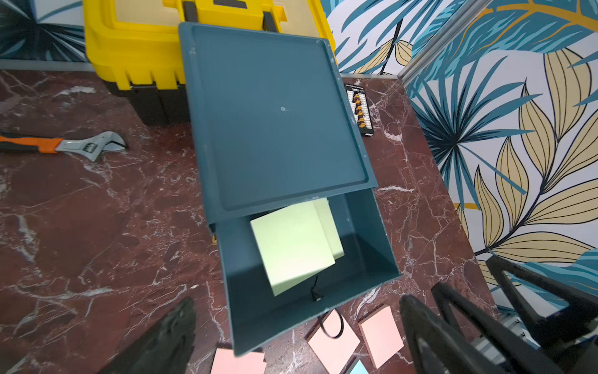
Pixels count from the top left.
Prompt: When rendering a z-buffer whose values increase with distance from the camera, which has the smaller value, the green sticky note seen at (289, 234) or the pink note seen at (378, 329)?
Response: The green sticky note.

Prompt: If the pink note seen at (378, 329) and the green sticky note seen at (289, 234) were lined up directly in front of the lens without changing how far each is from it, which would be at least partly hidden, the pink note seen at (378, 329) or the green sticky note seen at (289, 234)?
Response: The pink note.

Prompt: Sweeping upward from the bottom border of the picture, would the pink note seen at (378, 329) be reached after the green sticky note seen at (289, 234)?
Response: No.

